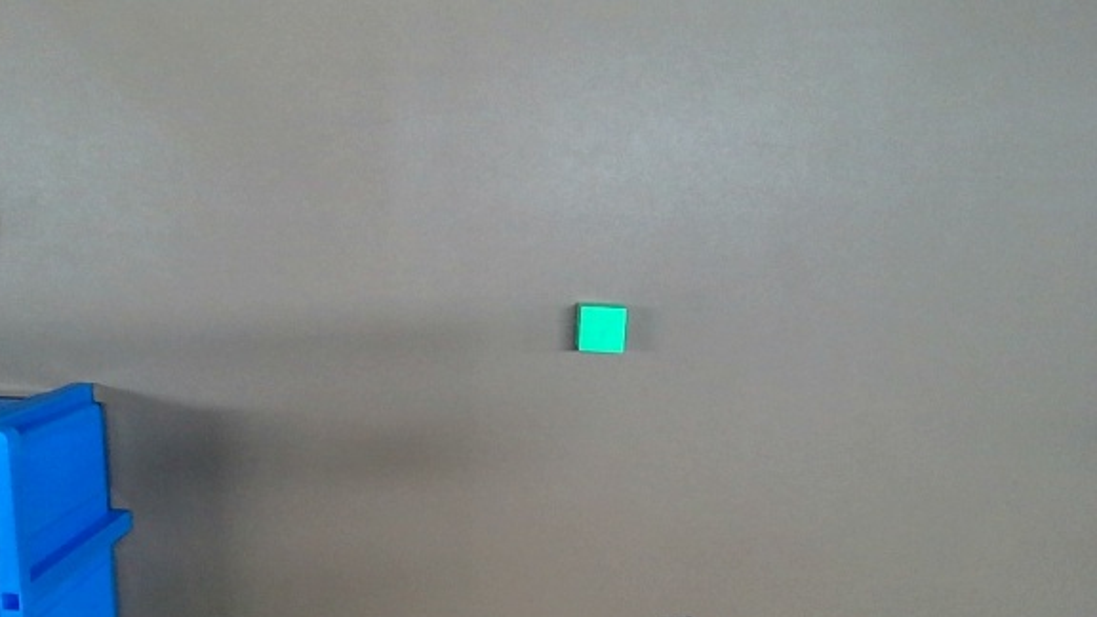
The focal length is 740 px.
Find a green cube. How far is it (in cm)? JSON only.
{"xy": [598, 320], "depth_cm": 57.7}
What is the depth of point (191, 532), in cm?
65.8
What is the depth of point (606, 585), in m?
0.65
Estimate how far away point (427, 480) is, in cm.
63.7
